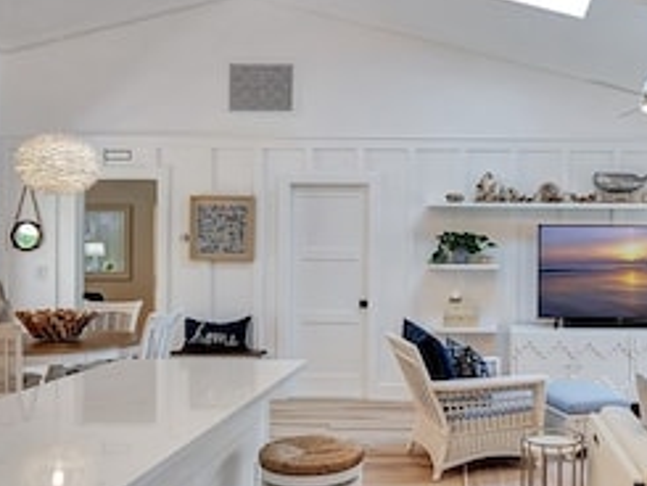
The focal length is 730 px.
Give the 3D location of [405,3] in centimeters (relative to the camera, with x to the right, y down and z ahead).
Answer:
(68, -189, 575)

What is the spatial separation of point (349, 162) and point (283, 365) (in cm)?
400

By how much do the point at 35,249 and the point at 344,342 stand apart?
2.85 m

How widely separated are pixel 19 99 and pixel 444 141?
383 centimetres

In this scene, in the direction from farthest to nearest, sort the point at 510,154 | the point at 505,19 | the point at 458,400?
the point at 510,154 > the point at 505,19 > the point at 458,400

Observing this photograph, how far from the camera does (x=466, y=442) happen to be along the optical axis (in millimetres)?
4426

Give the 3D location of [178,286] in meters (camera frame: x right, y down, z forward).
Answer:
(-1.24, 0.40, 7.02)

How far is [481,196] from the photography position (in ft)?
20.7

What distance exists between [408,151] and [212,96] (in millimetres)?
1845

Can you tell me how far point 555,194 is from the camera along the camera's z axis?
239 inches

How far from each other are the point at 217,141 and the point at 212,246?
959 millimetres

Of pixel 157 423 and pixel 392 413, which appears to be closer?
pixel 157 423

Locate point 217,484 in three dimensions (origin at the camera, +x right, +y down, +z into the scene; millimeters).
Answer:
(-348, 862, 2722)

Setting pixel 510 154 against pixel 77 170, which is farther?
pixel 510 154

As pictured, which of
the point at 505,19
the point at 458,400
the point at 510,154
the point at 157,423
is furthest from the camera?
the point at 510,154

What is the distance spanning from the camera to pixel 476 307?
6.44 metres

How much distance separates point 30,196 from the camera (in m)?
7.15

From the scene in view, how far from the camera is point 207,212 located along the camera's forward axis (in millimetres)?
6936

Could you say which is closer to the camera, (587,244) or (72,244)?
(587,244)

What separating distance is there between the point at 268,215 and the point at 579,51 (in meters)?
3.10

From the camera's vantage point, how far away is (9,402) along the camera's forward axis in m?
2.33

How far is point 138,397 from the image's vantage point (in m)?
2.38

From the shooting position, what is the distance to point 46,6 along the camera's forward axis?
21.1ft
